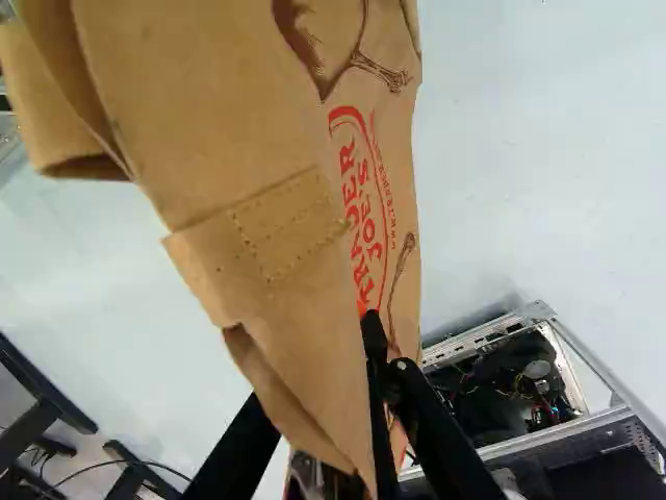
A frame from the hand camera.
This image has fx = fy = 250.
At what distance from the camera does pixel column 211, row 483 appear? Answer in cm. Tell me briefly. 8 centimetres from the camera.
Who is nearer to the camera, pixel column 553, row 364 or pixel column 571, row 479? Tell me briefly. Looks like pixel column 571, row 479.
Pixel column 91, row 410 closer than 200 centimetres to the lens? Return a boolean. true
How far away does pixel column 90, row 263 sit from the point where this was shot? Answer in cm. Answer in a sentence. It's 69 centimetres away.
